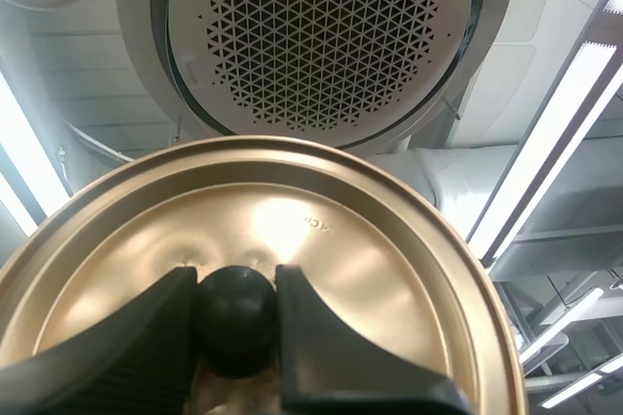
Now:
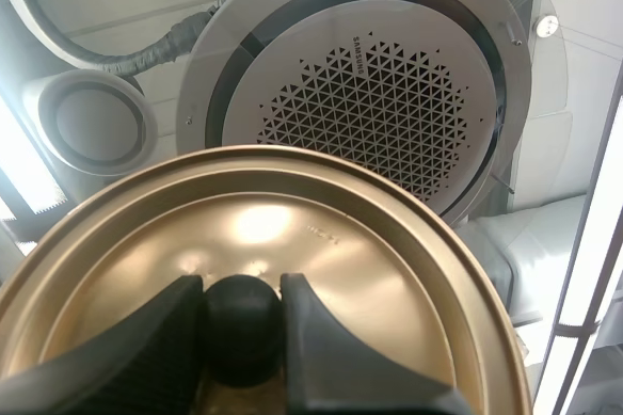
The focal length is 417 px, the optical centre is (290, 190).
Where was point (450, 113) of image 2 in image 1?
[420, 20]
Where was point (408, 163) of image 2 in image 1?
[365, 66]
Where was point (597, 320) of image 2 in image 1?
[495, 256]
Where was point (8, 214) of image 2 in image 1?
out of view
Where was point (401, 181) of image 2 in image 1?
[355, 84]
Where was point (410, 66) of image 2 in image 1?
out of view
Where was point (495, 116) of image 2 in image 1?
[463, 35]
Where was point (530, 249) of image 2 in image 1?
[456, 183]
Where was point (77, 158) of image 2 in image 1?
out of view
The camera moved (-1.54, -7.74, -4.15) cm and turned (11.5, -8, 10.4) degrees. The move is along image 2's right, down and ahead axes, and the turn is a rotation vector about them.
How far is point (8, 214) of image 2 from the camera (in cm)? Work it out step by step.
In image 1: out of view, so can't triangulate
Depth by eye ≈ 124.4 cm
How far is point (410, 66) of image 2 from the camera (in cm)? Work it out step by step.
In image 1: out of view, so can't triangulate
Depth by eye ≈ 96.6 cm
